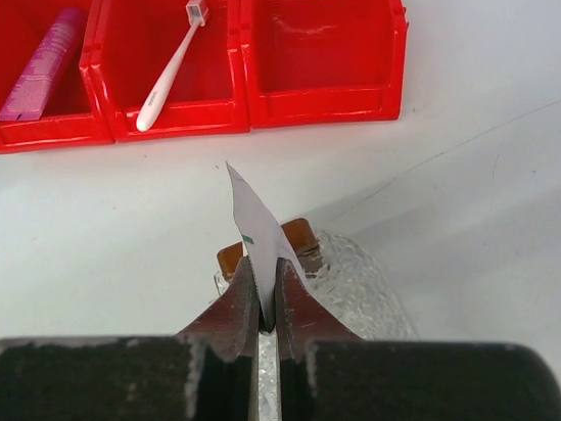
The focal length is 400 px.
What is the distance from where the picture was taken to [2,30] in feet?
1.198

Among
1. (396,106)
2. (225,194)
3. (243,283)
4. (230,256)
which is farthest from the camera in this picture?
(225,194)

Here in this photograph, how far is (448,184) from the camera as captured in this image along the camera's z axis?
32.3cm

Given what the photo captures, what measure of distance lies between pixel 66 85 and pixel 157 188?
156mm

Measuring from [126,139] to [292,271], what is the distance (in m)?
0.271

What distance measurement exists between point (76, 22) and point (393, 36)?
322mm

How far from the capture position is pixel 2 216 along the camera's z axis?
0.368m

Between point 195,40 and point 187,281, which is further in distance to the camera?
point 195,40

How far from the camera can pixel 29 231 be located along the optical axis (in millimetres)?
358

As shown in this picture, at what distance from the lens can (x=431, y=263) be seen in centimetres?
30.2

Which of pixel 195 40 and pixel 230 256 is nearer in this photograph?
pixel 230 256

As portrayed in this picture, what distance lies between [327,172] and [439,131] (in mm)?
101

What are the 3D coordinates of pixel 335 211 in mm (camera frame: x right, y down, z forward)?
(45, 1, 327)

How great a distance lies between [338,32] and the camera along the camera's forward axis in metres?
0.387

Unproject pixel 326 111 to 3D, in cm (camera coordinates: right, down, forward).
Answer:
(3.7, -7.8, 32.2)

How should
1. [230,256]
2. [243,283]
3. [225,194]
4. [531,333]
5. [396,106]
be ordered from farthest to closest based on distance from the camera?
[225,194] → [396,106] → [531,333] → [230,256] → [243,283]

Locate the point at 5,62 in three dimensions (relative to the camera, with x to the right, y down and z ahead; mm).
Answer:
(-255, -137, 365)

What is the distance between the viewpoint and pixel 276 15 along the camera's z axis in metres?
0.403

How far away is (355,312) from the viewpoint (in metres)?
0.293

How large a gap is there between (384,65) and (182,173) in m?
0.193

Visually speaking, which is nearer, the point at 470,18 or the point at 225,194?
the point at 225,194

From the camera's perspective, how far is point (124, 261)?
0.335 meters

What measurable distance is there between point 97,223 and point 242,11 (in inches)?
8.52
